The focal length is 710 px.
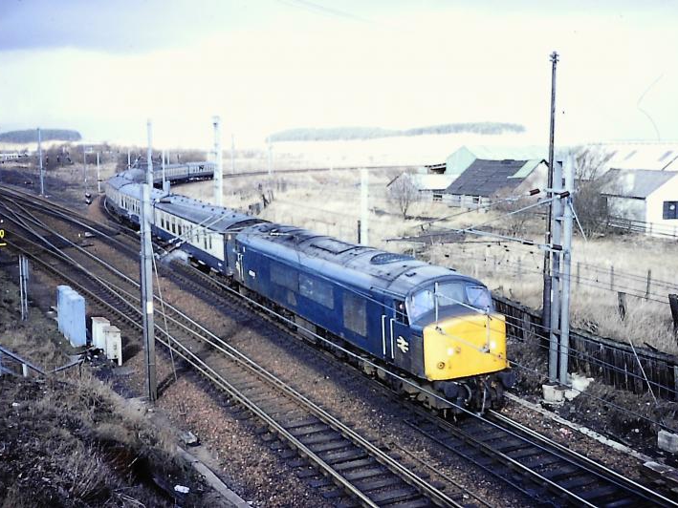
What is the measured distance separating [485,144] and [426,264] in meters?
56.1

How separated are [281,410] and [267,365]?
3231 mm

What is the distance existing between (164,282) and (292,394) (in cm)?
1396

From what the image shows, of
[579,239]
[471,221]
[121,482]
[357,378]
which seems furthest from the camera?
[471,221]

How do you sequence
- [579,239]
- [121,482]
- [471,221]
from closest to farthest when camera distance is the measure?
[121,482] < [579,239] < [471,221]

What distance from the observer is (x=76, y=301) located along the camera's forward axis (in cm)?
2128

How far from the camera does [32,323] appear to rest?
23.6 m

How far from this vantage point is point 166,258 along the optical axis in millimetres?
21394

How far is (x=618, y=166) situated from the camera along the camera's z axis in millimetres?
51522

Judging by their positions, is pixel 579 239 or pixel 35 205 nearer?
pixel 579 239

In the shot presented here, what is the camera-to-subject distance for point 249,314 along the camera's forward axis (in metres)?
24.2

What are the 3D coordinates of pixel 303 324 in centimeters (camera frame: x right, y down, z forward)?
(-103, 205, 2071)

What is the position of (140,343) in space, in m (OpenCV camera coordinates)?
(-6.05, 2.72, 21.77)

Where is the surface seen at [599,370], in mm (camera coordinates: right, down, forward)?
(6437, 2899, 17463)

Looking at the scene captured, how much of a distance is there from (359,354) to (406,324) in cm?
328

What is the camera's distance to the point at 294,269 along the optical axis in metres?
20.6

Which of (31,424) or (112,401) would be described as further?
(112,401)

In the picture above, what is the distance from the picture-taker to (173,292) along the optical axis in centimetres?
2751

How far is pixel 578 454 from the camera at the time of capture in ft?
43.5

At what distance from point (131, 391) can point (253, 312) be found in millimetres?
7120

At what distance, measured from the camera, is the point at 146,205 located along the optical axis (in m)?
16.8

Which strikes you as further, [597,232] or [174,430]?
[597,232]

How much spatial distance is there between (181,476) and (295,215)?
38.5 meters
